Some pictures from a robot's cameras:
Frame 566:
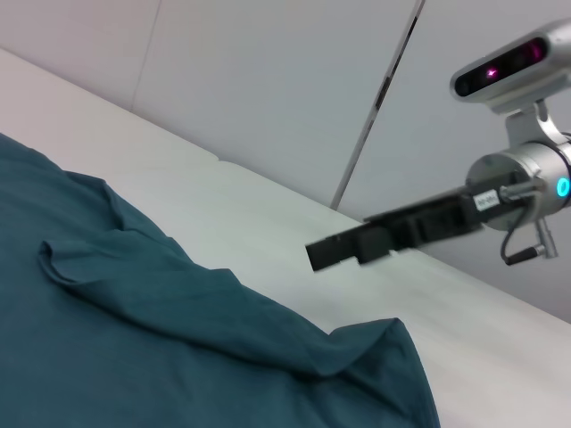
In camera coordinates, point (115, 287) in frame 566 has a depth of 37.2 centimetres.
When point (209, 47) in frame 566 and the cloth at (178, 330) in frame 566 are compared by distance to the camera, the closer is the cloth at (178, 330) in frame 566.
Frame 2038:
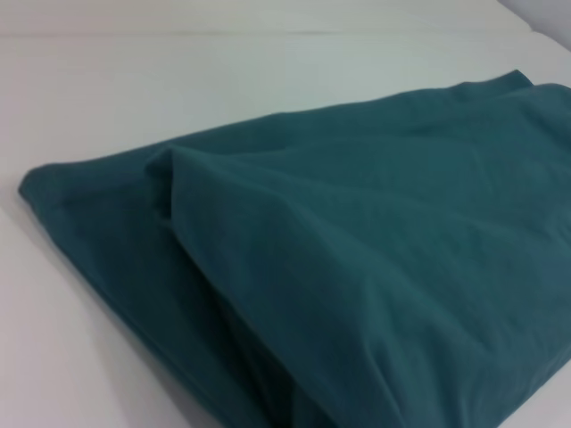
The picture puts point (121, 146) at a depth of 30.0 centimetres.
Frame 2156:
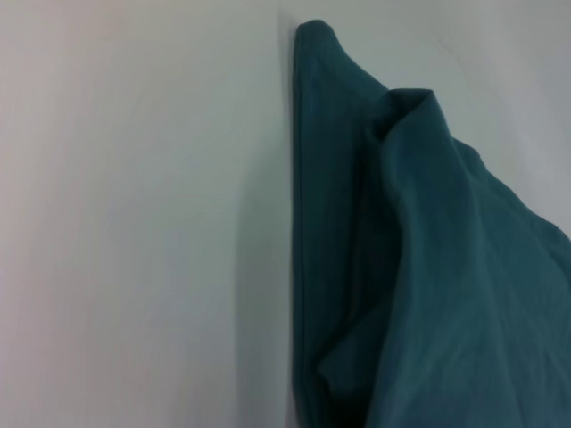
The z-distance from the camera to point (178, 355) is 17.7 centimetres.
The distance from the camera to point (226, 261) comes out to 20.4 centimetres.
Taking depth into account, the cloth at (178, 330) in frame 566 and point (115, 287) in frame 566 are 5.5 centimetres apart.
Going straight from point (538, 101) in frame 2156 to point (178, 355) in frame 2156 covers 57.8 centimetres.
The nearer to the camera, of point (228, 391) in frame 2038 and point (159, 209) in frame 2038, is point (228, 391) in frame 2038.
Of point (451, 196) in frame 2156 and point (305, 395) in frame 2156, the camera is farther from point (451, 196) in frame 2156.
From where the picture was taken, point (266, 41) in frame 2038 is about 45.7 centimetres away.
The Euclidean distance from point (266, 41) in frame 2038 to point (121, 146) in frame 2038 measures 20.6 centimetres.
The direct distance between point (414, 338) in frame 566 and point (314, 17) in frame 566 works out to 47.4 centimetres.
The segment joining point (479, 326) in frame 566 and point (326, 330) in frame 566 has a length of 21.1 centimetres.
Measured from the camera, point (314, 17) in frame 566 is 75.1 centimetres away.
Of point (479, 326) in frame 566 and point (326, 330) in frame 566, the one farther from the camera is point (479, 326) in frame 566.
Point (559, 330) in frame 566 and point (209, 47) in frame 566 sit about 61.0 centimetres from each other.
